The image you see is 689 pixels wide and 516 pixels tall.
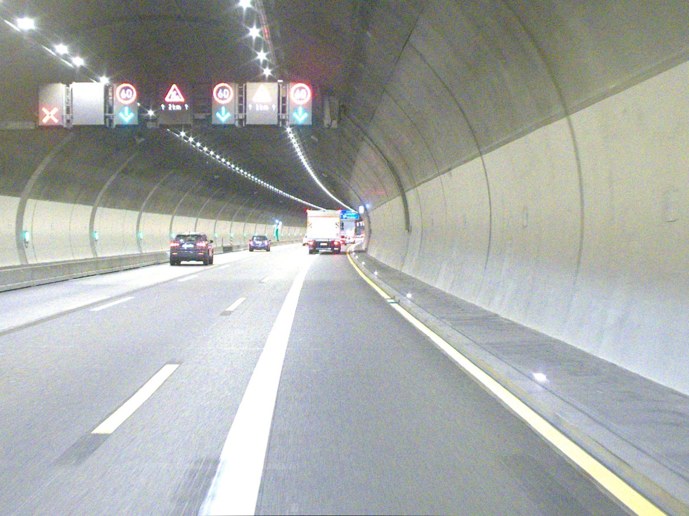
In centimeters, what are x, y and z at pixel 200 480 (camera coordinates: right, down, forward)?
(-87, 135, 896)

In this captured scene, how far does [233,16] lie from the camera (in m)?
44.2

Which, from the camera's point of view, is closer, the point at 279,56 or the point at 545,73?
the point at 545,73

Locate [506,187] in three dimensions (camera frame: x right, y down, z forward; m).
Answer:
(3.12, -1.35, 28.54)

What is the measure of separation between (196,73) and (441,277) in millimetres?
23441

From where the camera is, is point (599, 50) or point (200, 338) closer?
point (599, 50)

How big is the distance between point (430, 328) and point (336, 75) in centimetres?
2527

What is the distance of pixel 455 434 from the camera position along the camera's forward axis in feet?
36.9

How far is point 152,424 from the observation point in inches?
455

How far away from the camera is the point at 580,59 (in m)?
18.3

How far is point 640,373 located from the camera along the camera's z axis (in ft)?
49.5

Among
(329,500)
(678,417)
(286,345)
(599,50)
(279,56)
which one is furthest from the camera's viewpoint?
(279,56)

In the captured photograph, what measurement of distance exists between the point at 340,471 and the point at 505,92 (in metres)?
15.9

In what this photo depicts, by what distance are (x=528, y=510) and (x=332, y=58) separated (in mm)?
37066

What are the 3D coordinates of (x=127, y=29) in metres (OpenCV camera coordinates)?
(-7.00, -7.32, 47.40)

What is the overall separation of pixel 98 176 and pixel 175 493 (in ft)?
232

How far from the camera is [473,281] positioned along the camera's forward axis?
109 feet

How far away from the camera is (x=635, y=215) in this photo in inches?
665

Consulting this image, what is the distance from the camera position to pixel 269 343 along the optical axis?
2031 cm

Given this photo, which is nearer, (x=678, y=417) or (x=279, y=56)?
(x=678, y=417)

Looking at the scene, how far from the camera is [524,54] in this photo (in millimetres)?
21214

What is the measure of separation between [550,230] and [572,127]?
3234 mm

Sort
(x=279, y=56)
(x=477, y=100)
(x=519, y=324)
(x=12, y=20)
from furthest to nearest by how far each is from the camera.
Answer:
(x=279, y=56), (x=12, y=20), (x=477, y=100), (x=519, y=324)
